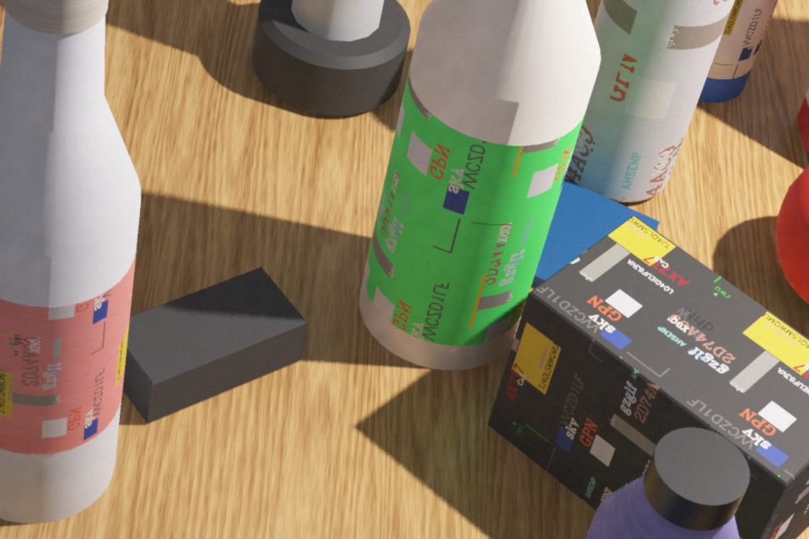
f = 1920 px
Between pixel column 438, row 288 and pixel column 613, row 504, the object deeper in the scene is pixel column 438, row 288.
The camera's distance to the box near column 210, row 344 comes out to 73.1 cm.
The actual distance between pixel column 378, row 260 and the box near column 210, row 344 is close to 7.7 cm.
Measured in 3D, the distance from pixel column 41, row 482 to pixel column 379, row 52 is 27.5 cm.
The camera is separated from pixel column 378, row 260 by 75.9 cm.
The camera depth at pixel column 379, row 52 is 85.4 cm.
In this image, the depth of pixel column 592, row 382 is roughly 70.3 cm.
